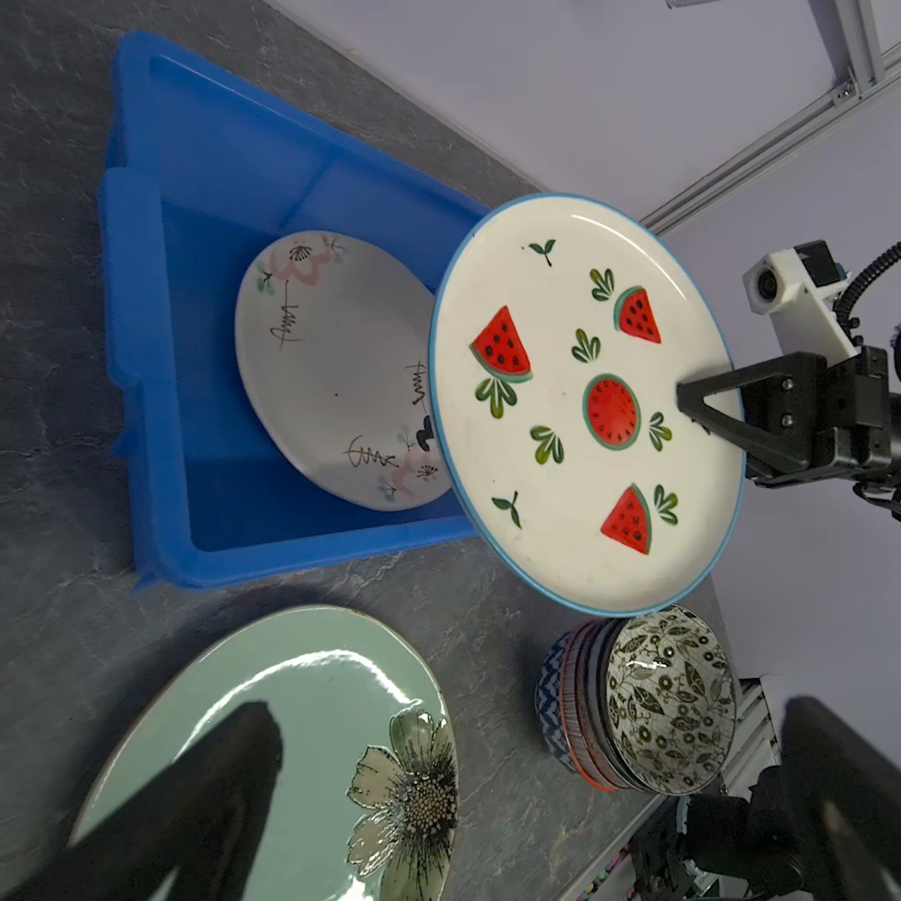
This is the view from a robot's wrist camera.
[request] Distance from the jaw tips to the blue plastic bin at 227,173 along the approach axis?
[reply] 0.294 m
[request] In the wrist camera image, what side-to-side and up-down translation aligns the tool tip with the round white watermelon-patterned plate at 572,329?
[reply] 0.032 m to the right; 0.018 m up
[request] How far in the gripper's pointing direction does the cream plate at 332,314 lie beyond the fingertips?
[reply] 0.304 m
[request] How long is a straight line from the fingertips to the flower at 407,790?
[reply] 0.279 m
[request] How far from the camera would you say the round white watermelon-patterned plate at 572,329 is?
[reply] 0.267 m
[request] side-to-side offset of the blue plastic bin from fingertips
[reply] 0.177 m to the left
[request] Using the camera on the wrist, should the hand be nudged up or down to point right at the blue plastic bin?
[reply] up
